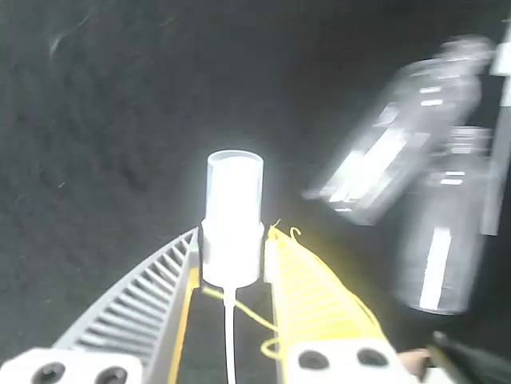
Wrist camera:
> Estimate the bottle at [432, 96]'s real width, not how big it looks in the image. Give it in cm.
4.6 centimeters, roughly.
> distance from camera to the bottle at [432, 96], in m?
Roughly 0.218 meters from the viewpoint.
